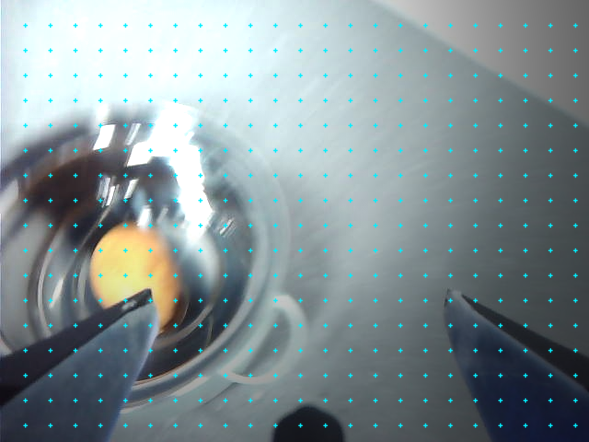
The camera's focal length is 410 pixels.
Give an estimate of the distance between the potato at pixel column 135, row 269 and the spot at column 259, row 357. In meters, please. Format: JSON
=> {"answer_m": 0.160}
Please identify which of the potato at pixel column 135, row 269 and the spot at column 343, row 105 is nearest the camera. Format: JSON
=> {"answer": "potato at pixel column 135, row 269"}
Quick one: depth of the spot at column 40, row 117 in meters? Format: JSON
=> {"answer_m": 0.494}
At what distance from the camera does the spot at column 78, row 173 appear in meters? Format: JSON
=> {"answer_m": 0.352}
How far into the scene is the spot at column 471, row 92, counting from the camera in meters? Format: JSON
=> {"answer_m": 0.587}
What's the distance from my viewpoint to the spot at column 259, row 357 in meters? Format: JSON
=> {"answer_m": 0.417}
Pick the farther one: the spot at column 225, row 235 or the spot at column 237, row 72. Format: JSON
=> {"answer": "spot at column 237, row 72"}
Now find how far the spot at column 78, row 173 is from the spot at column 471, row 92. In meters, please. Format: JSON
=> {"answer_m": 0.507}
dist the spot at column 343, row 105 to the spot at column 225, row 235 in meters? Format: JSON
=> {"answer_m": 0.262}
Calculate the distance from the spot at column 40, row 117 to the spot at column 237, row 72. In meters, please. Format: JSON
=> {"answer_m": 0.245}
